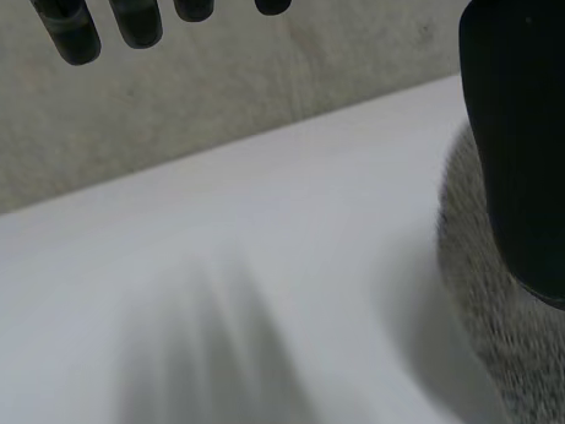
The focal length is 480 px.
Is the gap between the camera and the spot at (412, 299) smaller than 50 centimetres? yes
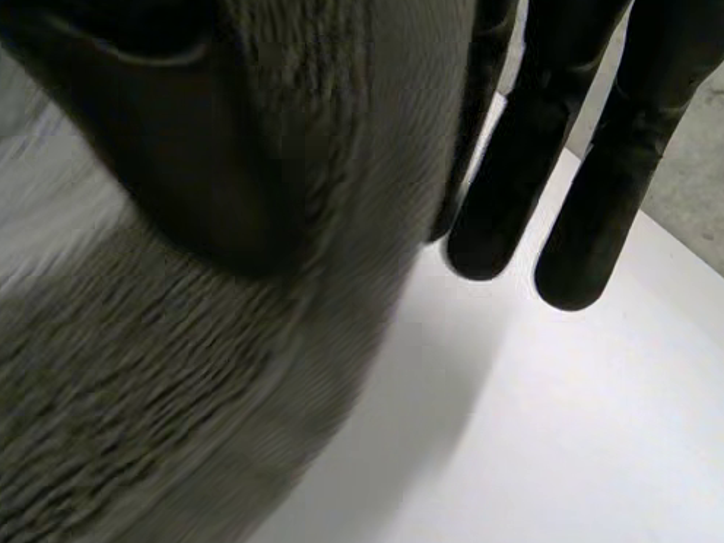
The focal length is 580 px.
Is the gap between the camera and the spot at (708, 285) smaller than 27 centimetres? no
